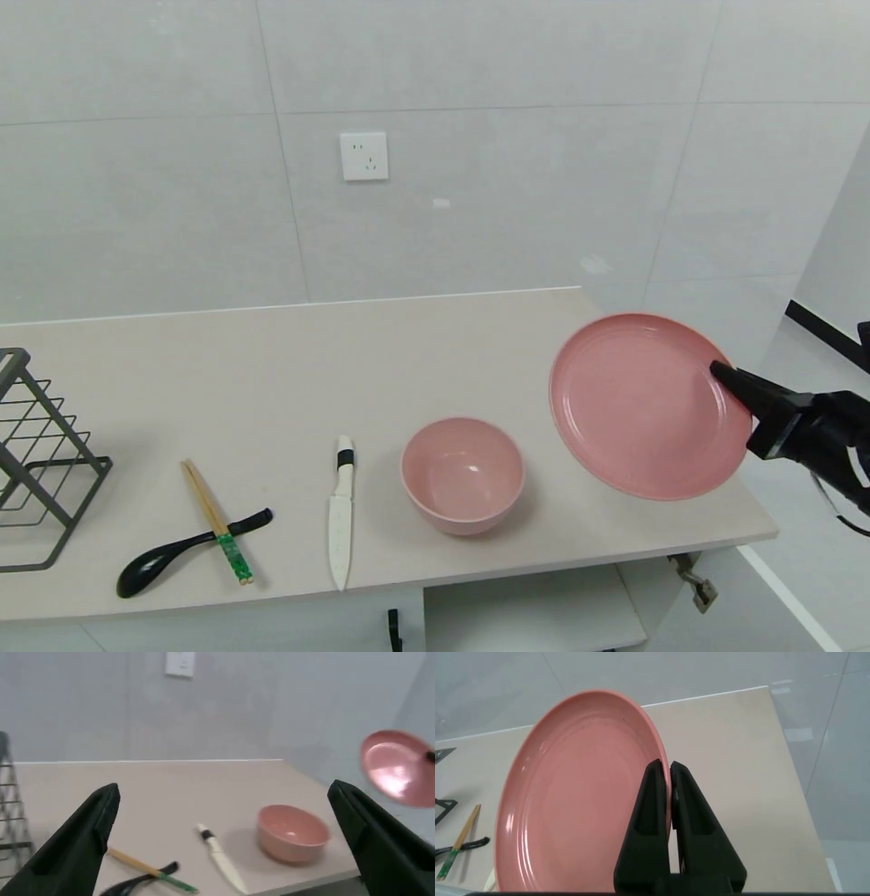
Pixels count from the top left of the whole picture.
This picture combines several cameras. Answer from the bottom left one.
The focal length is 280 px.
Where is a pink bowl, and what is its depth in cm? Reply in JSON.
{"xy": [292, 831], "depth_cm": 61.9}
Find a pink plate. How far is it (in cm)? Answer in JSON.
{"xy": [405, 768], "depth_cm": 51.4}
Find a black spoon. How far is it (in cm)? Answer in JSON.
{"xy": [124, 894], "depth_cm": 40.3}
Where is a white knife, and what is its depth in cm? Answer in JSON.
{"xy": [220, 858], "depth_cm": 52.5}
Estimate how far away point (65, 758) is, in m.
0.812
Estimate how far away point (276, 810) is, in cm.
61.5
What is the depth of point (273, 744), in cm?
106.6
